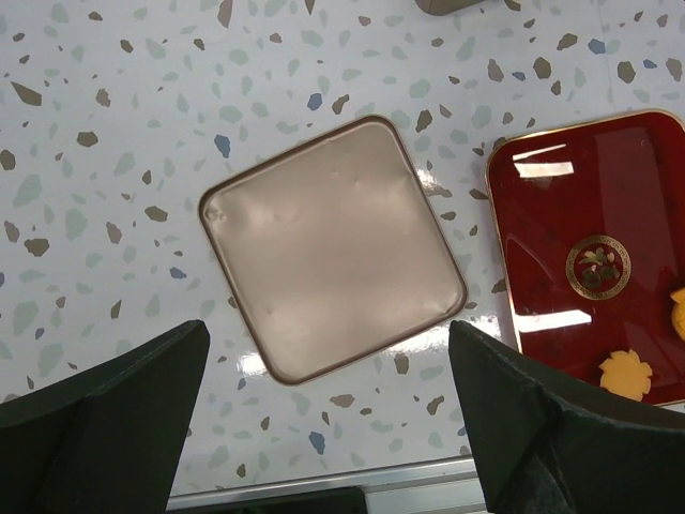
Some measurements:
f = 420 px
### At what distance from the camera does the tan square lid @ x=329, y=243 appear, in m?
approximately 0.361 metres

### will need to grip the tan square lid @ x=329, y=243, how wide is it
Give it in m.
approximately 0.184 metres

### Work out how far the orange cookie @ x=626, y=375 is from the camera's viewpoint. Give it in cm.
approximately 34.0 centimetres

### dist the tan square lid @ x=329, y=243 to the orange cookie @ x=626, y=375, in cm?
approximately 27.0 centimetres

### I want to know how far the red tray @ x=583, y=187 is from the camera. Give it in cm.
approximately 35.3 centimetres

